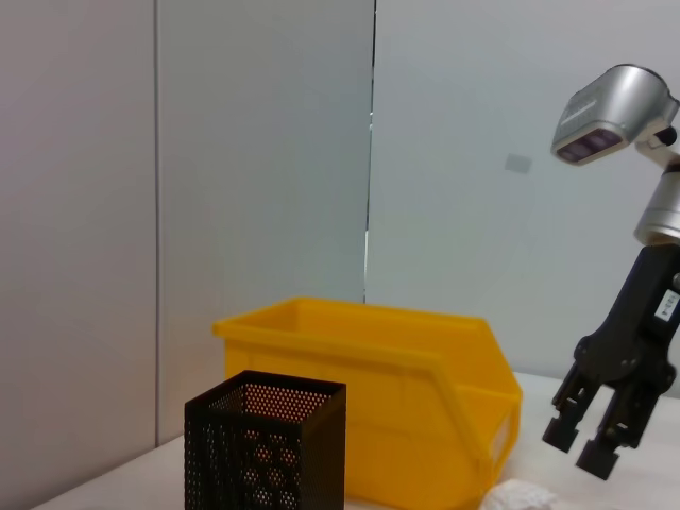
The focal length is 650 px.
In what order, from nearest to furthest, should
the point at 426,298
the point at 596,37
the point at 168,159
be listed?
the point at 168,159 → the point at 596,37 → the point at 426,298

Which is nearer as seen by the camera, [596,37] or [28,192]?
[28,192]

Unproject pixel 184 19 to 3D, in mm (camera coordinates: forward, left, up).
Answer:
(549, 125, 201)

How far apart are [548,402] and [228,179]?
41.8 centimetres

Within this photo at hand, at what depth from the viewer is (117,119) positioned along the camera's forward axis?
494mm

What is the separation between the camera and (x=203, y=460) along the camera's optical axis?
1.156 ft

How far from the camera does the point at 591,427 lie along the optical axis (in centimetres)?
64.0

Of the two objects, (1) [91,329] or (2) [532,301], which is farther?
(2) [532,301]

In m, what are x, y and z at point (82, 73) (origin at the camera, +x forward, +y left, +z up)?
(0.463, 0.177, 0.131)

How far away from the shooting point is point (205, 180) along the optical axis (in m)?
0.59

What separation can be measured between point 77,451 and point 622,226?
62.8 cm

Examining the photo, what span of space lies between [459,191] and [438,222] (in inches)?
1.92

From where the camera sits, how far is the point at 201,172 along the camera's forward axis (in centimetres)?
58.2

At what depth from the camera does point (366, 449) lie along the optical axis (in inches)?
18.22

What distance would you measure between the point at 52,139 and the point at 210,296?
0.21 meters

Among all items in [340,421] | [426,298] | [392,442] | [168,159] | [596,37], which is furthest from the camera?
[426,298]

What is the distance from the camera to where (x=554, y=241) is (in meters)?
0.80

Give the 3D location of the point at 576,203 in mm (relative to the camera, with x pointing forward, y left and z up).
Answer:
(786, -294, 66)

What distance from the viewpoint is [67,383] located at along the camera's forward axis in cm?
47.3

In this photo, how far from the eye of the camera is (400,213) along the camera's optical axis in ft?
2.87

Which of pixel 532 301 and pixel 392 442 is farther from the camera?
pixel 532 301

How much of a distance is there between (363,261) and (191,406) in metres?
0.57

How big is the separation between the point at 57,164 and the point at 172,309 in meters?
0.17
